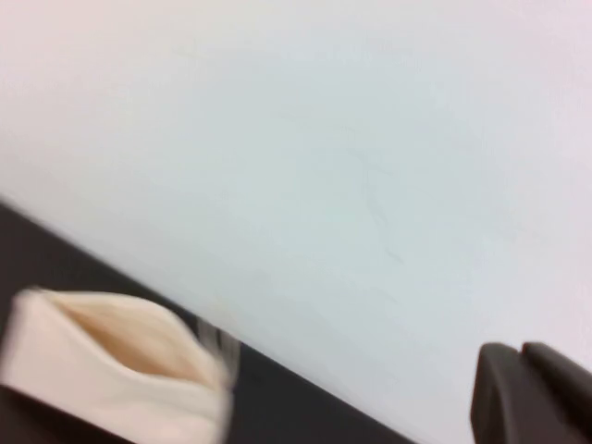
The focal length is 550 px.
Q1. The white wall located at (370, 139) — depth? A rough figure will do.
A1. 19 inches

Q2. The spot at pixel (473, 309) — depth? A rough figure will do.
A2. 20 inches

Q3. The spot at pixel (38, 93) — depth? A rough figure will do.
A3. 24 inches

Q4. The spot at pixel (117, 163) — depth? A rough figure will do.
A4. 24 inches

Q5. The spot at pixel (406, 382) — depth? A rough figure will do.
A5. 22 inches

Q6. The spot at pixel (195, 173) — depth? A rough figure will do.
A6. 23 inches

